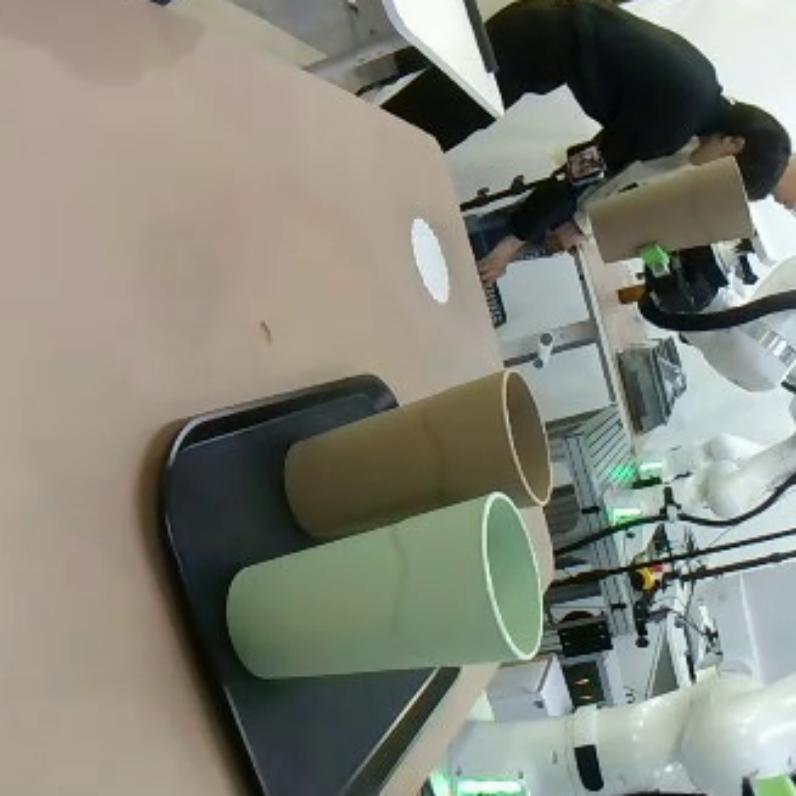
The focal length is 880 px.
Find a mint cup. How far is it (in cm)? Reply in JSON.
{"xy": [424, 590], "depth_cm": 40.7}
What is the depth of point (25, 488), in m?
0.338
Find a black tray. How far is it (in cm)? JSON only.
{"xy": [322, 741], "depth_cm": 52.8}
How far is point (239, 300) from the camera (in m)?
0.560
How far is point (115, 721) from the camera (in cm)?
36.0
